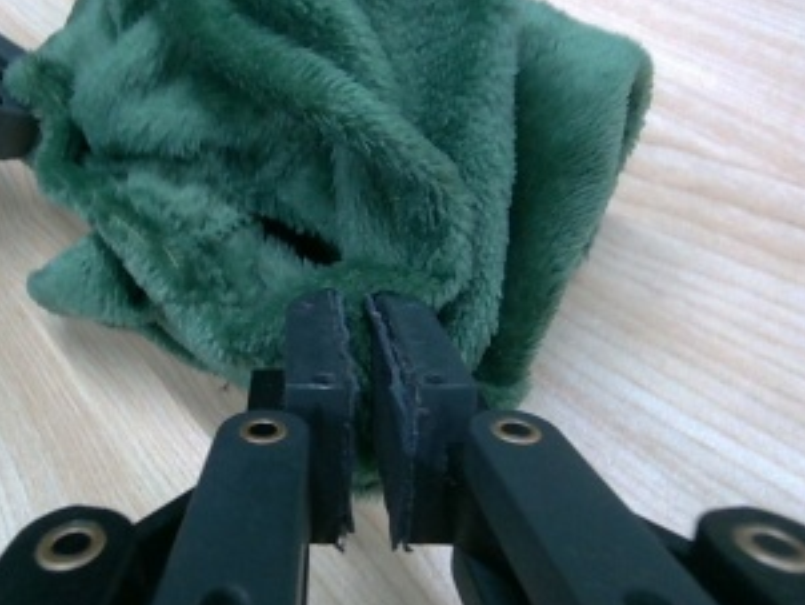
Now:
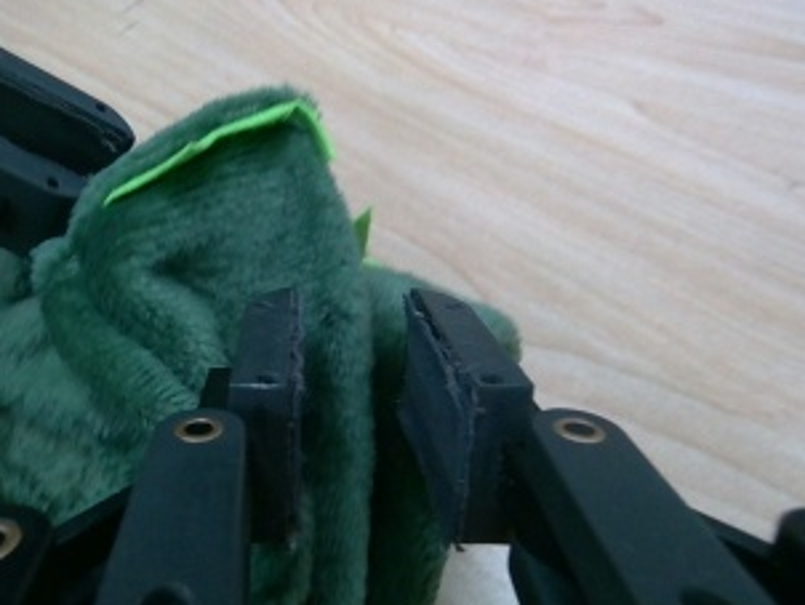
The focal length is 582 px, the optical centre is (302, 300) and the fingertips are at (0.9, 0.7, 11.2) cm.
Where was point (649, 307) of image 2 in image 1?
[755, 109]
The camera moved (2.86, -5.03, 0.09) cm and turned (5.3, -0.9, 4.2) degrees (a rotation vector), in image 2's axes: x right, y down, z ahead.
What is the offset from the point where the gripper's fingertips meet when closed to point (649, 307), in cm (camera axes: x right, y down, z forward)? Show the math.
Match in image 1: (755, 109)
Lens distortion: small
With the camera's turn undone = (755, 109) rotated by (-5.3, 0.9, -4.2) degrees = (744, 133)
Disparity in y = 133 - 307 = -174 px
Pixels from centre = 133 - 300 = -167 px
Depth = (focal length × move down - pixels from centre × move ahead) / disparity = (582 × (-5.03) - (-167) × 0.09) / (-174) = (-2927.46 - (-15.03)) / (-174) = -2912.43 / (-174) = 16.7 cm
Right of the camera = (x - centre x) × depth / focal length = (649 - 302) × 16.7 / 582 = 10.0 cm
Down from the camera = (y - centre y) × depth / focal length = (307 - 300) × 16.7 / 582 = 0.2 cm
Offset = (right, down, depth) - fingertips = (10.0, 0.2, 16.7) - (0.9, 0.7, 11.2) = (9.1, -0.5, 5.5) cm
Between the fingers? no
